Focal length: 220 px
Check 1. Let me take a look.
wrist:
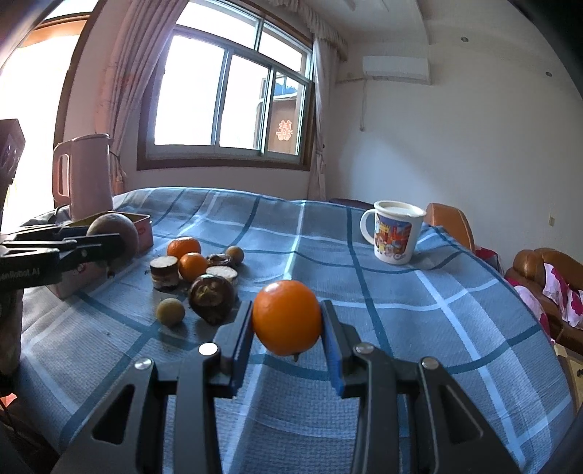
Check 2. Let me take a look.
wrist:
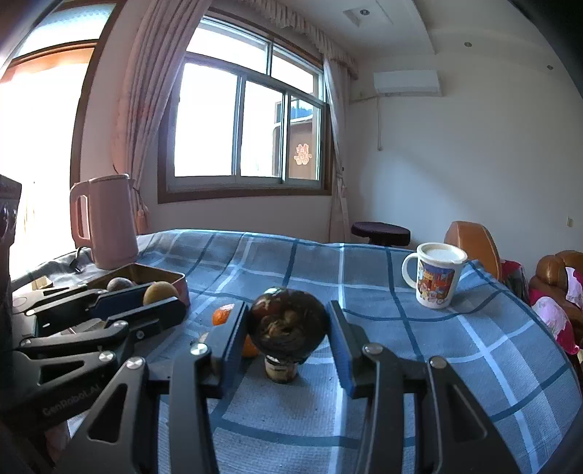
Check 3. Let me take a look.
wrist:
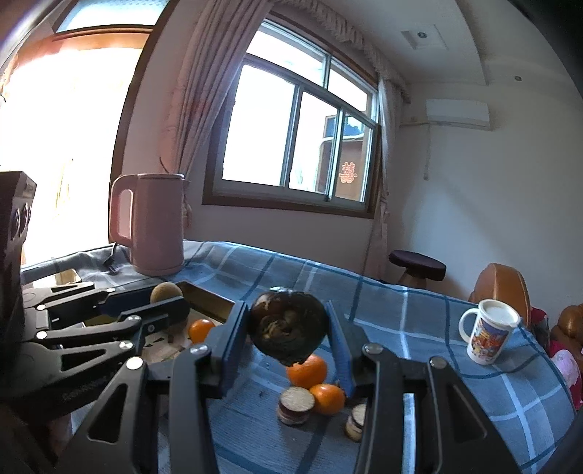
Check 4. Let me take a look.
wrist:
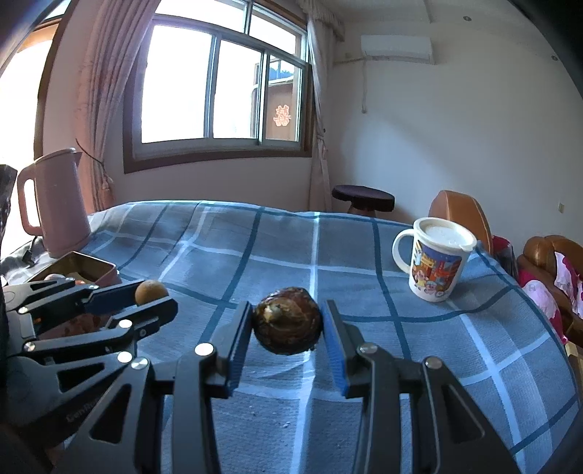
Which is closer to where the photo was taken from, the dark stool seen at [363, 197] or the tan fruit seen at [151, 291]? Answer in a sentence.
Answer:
The tan fruit is the nearer one.
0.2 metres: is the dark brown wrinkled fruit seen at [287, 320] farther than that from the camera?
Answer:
nope
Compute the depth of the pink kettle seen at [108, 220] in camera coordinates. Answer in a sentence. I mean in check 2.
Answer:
I'd estimate 0.406 metres.
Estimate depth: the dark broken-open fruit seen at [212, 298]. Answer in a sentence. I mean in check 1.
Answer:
It's 0.178 metres away.
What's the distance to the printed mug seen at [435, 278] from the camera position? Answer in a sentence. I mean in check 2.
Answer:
It's roughly 0.300 metres from the lens.
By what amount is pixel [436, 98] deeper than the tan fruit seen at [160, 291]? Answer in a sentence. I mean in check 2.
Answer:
Pixel [436, 98] sits 1.437 metres further back.
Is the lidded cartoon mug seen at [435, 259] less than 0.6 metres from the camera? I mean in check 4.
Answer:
yep
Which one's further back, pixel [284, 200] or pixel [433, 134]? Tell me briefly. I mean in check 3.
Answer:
pixel [433, 134]
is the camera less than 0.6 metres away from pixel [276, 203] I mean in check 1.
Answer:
yep
